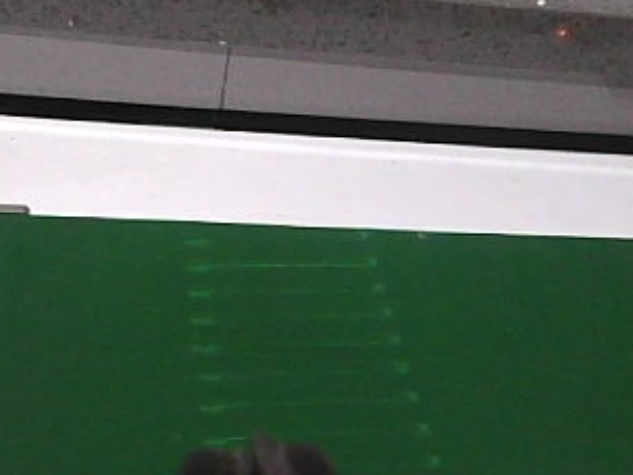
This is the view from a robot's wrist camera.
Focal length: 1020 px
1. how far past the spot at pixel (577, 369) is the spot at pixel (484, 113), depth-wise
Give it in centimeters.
24.8 centimetres.
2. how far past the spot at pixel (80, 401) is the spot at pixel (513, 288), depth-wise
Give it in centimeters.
8.7 centimetres.
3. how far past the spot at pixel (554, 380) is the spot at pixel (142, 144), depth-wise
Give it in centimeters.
20.0 centimetres.
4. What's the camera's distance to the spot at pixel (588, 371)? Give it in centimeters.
39.5 centimetres.
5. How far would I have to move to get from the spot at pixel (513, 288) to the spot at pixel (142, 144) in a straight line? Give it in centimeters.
25.4 centimetres.
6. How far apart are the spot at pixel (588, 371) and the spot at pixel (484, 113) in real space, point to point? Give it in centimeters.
27.9 centimetres.
